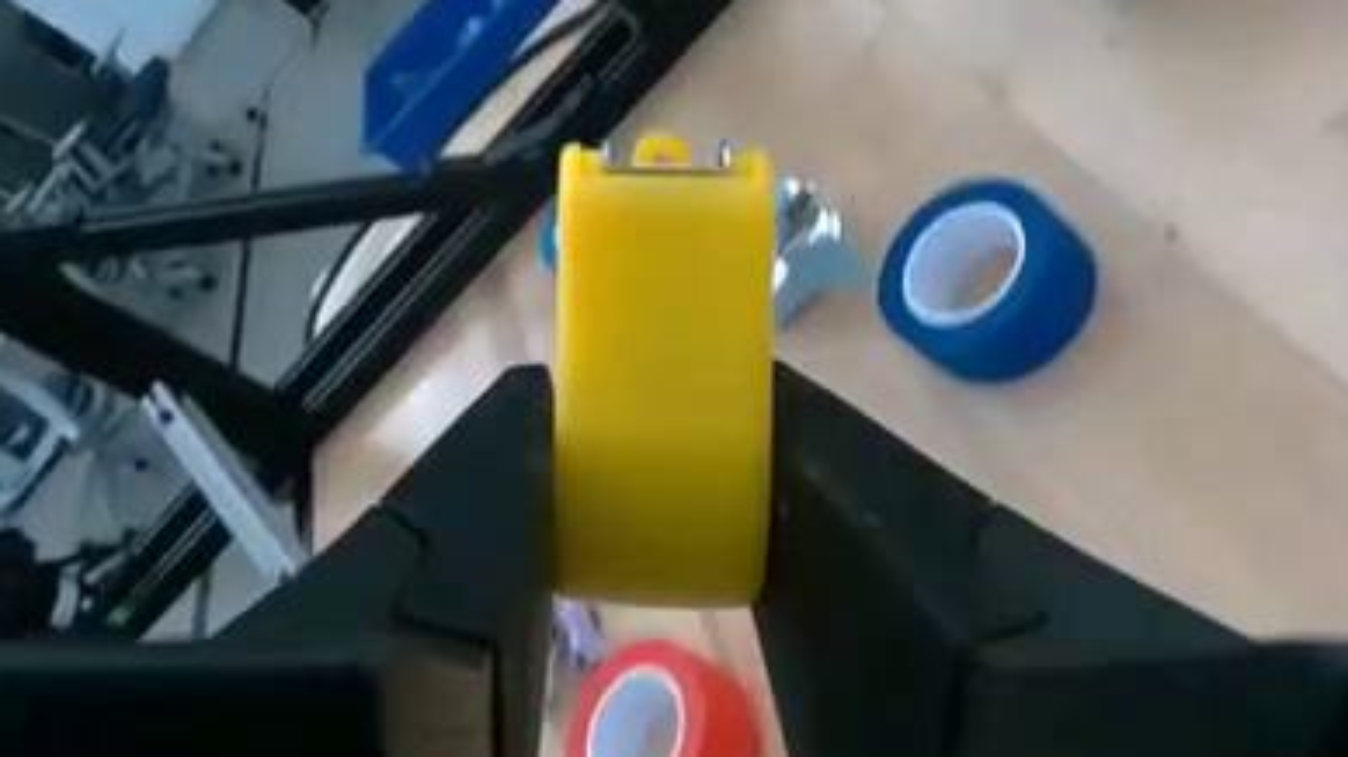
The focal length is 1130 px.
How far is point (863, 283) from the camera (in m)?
0.411
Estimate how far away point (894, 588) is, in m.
0.067
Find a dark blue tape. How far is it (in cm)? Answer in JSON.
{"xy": [991, 348], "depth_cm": 33.0}
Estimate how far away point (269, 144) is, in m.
4.521
